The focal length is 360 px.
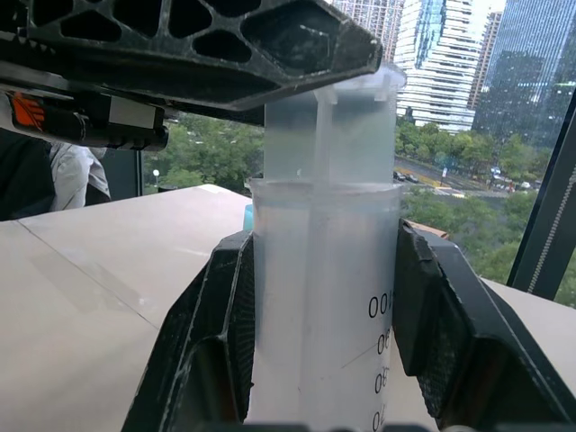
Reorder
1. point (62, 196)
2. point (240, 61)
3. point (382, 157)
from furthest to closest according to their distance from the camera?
point (62, 196) → point (382, 157) → point (240, 61)

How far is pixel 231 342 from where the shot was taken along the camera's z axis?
64 millimetres

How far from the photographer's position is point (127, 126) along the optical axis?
0.380 ft

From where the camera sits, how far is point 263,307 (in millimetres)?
90

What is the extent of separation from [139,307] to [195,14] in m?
0.35

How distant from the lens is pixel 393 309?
0.09 metres

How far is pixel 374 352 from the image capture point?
89mm

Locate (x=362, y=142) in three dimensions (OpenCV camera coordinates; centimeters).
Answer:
(1.9, -1.7, 8.4)

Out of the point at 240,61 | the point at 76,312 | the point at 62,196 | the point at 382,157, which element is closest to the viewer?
the point at 240,61

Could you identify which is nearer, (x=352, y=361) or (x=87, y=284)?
(x=352, y=361)

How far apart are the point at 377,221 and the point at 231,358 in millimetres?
44

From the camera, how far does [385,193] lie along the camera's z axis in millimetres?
83

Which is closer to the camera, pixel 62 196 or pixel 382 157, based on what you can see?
pixel 382 157

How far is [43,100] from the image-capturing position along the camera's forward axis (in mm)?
102

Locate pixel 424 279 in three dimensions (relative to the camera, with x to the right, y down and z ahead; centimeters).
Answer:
(2.8, 1.3, 7.1)

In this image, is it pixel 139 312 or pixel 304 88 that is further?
pixel 139 312

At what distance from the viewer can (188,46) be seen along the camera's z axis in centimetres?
6.1

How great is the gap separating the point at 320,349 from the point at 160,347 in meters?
0.04

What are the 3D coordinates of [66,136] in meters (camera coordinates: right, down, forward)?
(-0.064, -0.023, 0.104)

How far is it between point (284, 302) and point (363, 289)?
19 mm

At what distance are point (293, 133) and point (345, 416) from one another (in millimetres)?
71

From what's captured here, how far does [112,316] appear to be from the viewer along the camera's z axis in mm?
345

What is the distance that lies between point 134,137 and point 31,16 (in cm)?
5.6
